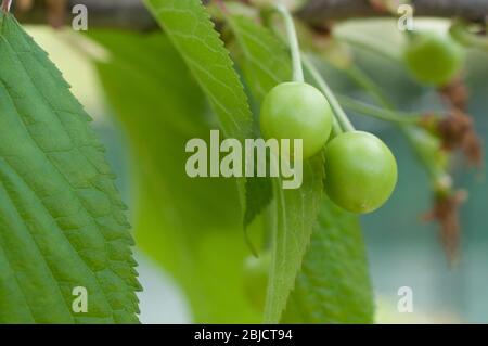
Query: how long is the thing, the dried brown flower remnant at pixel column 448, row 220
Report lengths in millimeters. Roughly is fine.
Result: ~14 millimetres.
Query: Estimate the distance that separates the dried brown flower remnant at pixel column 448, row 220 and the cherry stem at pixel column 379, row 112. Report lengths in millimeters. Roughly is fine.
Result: ~56 millimetres.
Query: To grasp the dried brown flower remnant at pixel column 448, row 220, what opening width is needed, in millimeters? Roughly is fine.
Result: ~7 millimetres.
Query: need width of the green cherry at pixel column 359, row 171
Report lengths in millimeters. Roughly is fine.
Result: ~11 millimetres.
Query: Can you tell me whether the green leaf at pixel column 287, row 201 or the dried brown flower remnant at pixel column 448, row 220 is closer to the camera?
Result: The green leaf.
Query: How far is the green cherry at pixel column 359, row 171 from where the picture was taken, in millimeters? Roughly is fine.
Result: ~203 millimetres.
